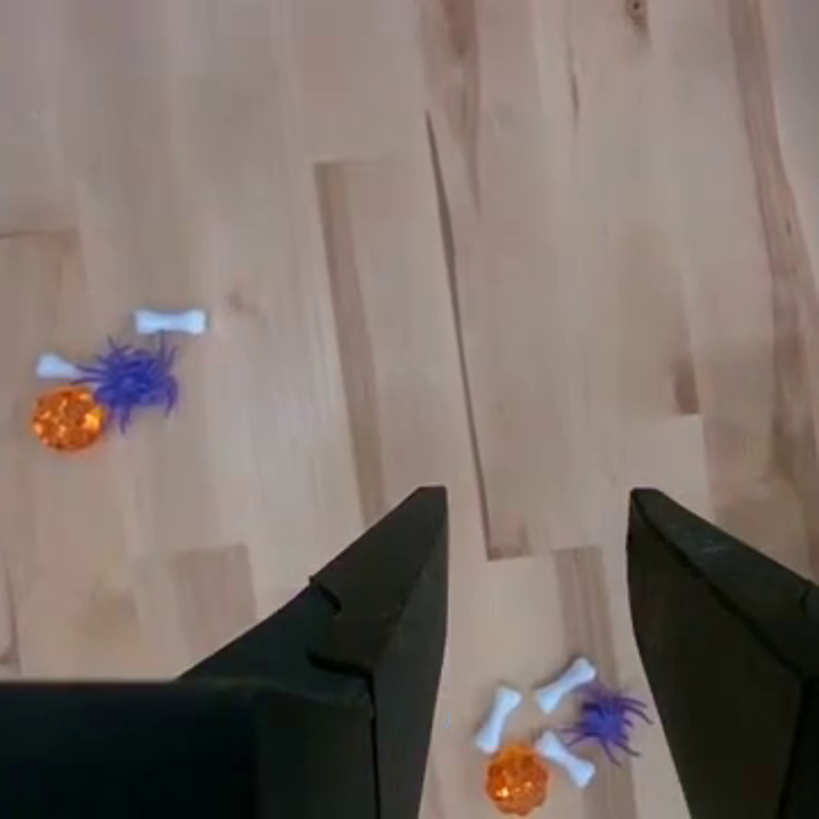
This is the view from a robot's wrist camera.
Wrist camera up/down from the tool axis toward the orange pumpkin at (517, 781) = down
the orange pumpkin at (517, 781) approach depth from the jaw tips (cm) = 11.2
